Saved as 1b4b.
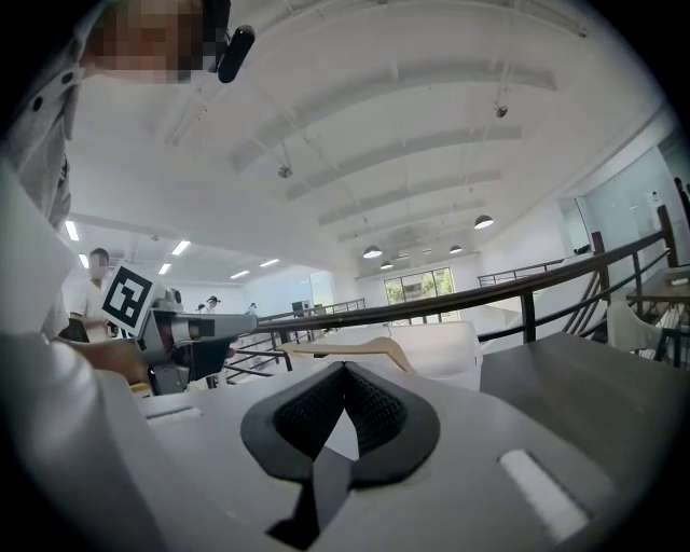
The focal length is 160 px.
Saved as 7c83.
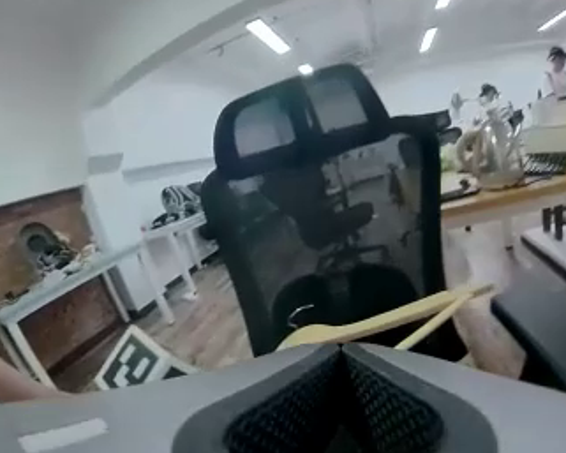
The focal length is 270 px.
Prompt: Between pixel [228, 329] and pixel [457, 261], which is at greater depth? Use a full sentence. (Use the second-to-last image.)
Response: Between pixel [228, 329] and pixel [457, 261], the greater distance from the camera belongs to pixel [457, 261].

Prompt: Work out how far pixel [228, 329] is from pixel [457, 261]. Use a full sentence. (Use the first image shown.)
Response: Going straight from pixel [228, 329] to pixel [457, 261] covers 7.75 m.

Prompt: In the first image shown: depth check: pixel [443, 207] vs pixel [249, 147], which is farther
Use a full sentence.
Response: Of pixel [443, 207] and pixel [249, 147], the one sitting further away is pixel [443, 207].

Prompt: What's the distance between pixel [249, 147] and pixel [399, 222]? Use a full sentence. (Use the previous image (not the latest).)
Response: Measured point to point, pixel [249, 147] and pixel [399, 222] are 4.68 m apart.

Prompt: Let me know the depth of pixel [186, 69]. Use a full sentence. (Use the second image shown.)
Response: From the lens, pixel [186, 69] is about 3.82 m away.

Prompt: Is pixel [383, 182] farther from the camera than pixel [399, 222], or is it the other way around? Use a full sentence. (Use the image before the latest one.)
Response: Comparing pixel [383, 182] with pixel [399, 222], the object at greater depth is pixel [399, 222].

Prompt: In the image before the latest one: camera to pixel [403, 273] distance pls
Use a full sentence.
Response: Relative to the camera, pixel [403, 273] sits at a depth of 6.63 m.

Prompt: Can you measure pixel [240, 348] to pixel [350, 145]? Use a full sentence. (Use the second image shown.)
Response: In the real scene, pixel [240, 348] and pixel [350, 145] are separated by 1.59 m, point to point.

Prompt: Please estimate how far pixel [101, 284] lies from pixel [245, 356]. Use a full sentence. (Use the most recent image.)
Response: A string stretched from pixel [101, 284] to pixel [245, 356] would measure 1.85 m.

